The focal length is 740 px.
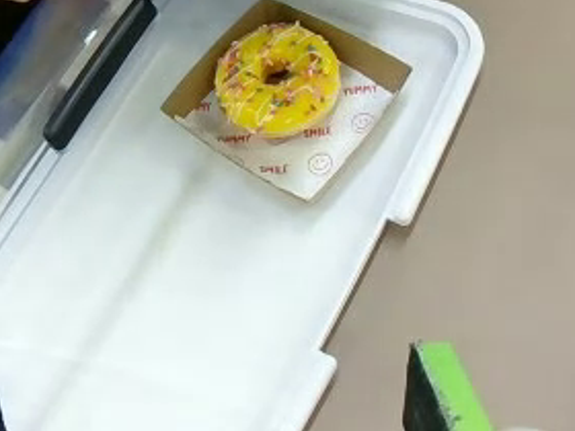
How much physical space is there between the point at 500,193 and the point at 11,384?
0.370 m

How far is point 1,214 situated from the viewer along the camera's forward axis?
1.823 ft

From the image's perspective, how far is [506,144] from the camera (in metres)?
0.522

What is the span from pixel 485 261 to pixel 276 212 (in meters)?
0.149

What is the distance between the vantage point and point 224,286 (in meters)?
0.507

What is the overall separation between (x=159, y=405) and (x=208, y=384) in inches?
1.40

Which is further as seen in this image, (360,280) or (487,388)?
(360,280)

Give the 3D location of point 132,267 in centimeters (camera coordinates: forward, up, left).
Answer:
(52.2, -3.8, 11.0)

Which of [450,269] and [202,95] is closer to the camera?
[450,269]

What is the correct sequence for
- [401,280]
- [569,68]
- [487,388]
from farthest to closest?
[569,68] → [401,280] → [487,388]

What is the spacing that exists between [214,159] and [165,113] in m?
0.050

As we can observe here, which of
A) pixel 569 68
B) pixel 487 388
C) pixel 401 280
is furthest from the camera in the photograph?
pixel 569 68

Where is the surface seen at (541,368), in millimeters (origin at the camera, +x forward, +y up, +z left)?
(456, -99, -165)

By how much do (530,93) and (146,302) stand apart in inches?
12.58

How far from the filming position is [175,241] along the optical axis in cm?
52.5

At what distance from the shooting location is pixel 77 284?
0.523 metres

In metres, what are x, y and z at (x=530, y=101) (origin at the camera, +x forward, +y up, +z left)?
(0.533, 0.081, -0.183)

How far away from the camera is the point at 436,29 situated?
1.802 ft

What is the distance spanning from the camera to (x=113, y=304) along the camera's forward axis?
51.3 centimetres

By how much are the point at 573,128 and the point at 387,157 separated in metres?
0.142

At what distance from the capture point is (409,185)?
1.619 ft

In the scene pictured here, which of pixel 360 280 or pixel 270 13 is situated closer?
pixel 360 280

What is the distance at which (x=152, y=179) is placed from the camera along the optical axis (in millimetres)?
549
